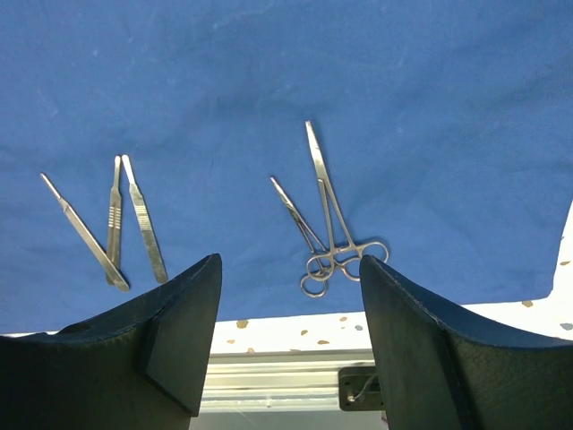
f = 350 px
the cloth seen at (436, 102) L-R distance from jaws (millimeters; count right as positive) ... 96
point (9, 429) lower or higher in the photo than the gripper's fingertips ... lower
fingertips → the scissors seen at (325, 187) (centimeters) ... 12.6
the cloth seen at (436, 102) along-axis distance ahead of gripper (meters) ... 0.126
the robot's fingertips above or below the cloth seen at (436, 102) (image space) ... below
